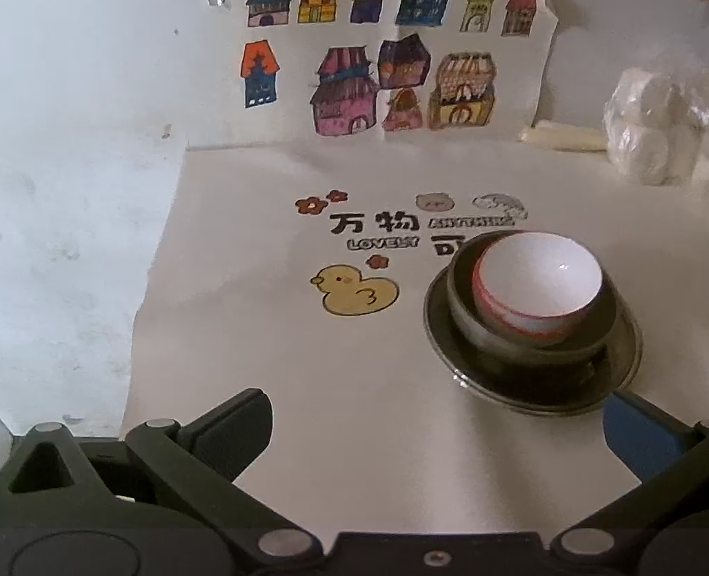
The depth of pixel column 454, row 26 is 0.534 m.
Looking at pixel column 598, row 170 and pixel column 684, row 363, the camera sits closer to pixel column 684, row 363.
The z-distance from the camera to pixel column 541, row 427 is 0.337 m.
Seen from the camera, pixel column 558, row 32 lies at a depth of 0.544 m.
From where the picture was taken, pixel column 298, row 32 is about 0.524 m away.
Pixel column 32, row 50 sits 0.480 m from the camera.
